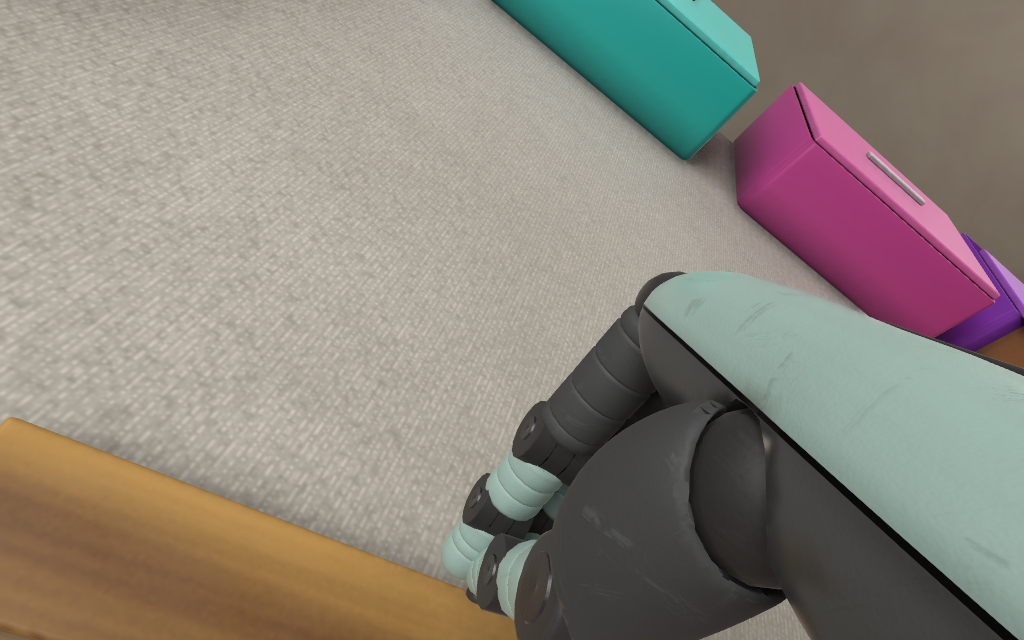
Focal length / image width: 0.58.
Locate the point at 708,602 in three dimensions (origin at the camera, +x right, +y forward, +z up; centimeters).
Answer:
(2.5, 7.6, -3.6)

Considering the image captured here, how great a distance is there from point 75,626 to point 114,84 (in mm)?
225

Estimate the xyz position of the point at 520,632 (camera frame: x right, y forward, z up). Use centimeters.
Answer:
(0.2, 10.6, -5.5)

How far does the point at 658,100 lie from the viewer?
606 millimetres

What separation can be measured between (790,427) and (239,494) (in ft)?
0.583

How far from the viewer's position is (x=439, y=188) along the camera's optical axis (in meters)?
0.355

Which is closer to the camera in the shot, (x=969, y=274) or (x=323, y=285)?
(x=323, y=285)

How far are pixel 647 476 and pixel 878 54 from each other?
260.0cm

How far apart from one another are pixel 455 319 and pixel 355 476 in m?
0.101

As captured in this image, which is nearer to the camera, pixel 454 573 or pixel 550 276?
pixel 454 573

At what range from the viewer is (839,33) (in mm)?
2122

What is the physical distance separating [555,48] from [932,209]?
0.504m

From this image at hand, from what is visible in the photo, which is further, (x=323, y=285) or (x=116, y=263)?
(x=323, y=285)

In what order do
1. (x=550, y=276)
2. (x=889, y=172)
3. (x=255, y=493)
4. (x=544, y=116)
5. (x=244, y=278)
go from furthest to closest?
(x=889, y=172)
(x=544, y=116)
(x=550, y=276)
(x=244, y=278)
(x=255, y=493)

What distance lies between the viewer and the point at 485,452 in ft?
0.848

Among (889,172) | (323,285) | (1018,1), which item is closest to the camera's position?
(323,285)

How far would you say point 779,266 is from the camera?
0.616 metres

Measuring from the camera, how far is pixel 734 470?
0.234 ft

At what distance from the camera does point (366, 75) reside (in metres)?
0.383

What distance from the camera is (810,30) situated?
2.140 meters

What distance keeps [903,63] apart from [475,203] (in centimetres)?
240.0

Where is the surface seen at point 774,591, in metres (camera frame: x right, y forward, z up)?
(0.034, 0.077, -0.035)

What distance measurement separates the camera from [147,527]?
15.7 centimetres
